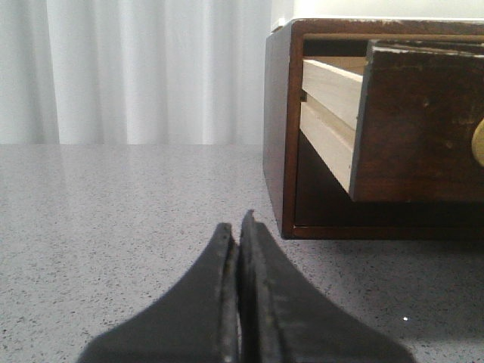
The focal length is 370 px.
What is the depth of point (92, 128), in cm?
79.1
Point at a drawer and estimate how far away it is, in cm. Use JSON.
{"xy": [392, 116], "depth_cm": 18.0}
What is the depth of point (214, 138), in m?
0.808
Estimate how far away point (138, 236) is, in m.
0.385
